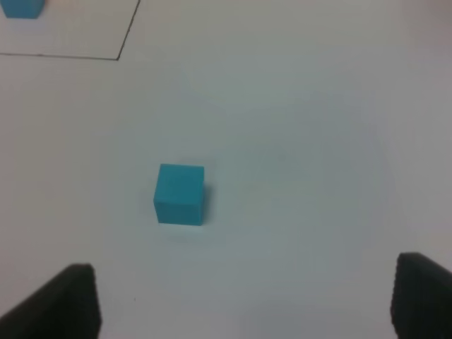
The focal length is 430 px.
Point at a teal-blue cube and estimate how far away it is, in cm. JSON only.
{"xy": [179, 190], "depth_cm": 37.6}
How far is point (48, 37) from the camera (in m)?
0.553
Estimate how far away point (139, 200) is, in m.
0.407
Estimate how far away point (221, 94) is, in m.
0.500
